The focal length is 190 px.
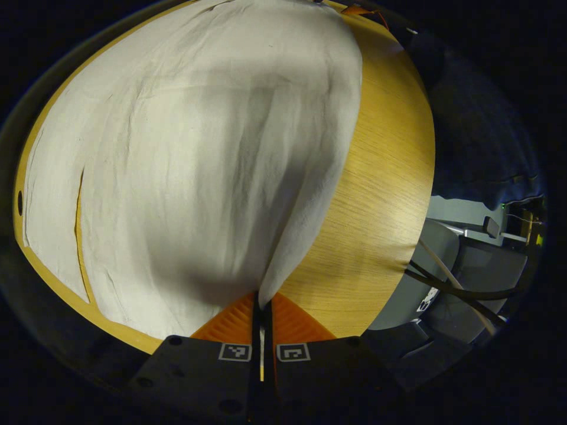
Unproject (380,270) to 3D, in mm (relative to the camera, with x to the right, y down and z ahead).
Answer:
(87, 56, 145)

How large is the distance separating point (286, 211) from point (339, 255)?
0.058 meters

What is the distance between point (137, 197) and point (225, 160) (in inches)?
2.80

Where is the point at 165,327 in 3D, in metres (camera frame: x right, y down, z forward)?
(-0.111, 0.129, 0.123)

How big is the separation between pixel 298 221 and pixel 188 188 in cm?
7.5

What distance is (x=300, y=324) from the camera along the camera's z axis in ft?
0.274

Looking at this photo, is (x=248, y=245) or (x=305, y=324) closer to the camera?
(x=305, y=324)

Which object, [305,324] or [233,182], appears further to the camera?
[233,182]

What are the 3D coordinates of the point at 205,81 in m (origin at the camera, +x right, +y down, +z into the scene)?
(-0.051, -0.106, 0.094)

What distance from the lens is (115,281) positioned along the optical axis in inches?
4.30

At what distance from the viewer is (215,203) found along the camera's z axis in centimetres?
11.2

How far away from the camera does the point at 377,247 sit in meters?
0.140

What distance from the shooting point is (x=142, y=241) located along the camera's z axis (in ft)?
0.359

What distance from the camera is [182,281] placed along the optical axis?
0.389 ft

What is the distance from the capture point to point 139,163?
0.326ft

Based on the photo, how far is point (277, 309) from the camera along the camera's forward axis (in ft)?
0.331

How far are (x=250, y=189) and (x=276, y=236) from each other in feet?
0.126

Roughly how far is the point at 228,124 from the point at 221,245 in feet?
0.295

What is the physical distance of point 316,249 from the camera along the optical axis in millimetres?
132

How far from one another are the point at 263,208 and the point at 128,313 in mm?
187
